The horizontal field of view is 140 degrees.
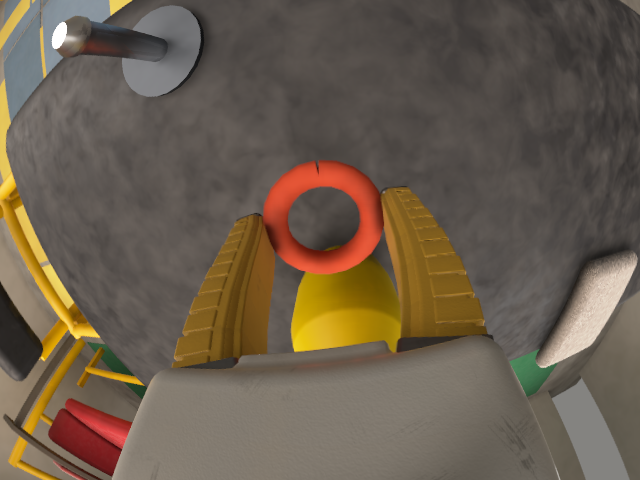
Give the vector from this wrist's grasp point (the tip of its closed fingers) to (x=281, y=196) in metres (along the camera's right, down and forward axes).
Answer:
(-0.025, -0.013, -0.020)

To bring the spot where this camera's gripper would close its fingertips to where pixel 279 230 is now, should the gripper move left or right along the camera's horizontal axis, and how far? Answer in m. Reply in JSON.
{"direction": "left", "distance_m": 0.028}

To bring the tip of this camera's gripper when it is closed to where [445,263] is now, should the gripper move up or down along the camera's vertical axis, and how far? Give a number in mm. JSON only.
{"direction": "down", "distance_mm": 20}

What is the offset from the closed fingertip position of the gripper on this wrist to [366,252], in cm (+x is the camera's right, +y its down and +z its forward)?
(2.7, 2.0, -0.1)

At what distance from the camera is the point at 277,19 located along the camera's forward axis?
0.175 meters

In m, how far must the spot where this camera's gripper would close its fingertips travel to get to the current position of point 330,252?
0.021

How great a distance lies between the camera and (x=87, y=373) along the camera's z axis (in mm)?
1513

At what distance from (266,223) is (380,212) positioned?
0.070 m

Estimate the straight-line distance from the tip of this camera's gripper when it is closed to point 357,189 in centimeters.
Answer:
3.3

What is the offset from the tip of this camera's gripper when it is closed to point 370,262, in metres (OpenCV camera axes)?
(0.046, 0.033, 0.082)

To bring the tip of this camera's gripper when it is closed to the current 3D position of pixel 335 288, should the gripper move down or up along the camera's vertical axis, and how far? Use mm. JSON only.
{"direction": "down", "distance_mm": 51}

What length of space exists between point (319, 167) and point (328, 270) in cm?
6.8

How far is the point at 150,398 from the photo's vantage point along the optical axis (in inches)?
1.72

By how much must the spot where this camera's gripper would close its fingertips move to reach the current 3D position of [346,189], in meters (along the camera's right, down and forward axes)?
(0.012, -0.018, -0.019)

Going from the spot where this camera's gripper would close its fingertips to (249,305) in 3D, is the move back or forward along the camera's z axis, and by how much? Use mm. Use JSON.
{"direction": "back", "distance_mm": 73}

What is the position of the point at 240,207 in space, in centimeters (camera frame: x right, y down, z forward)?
(-8.4, -3.4, 26.6)

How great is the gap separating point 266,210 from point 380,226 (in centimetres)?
7.0

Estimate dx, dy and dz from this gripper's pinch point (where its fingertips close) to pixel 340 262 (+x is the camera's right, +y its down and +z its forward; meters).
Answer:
(0.010, 0.026, 0.002)

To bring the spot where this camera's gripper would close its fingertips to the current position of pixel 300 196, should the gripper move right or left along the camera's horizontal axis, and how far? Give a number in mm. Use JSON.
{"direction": "left", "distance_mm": 22}

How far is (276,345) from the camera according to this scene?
1.220 ft
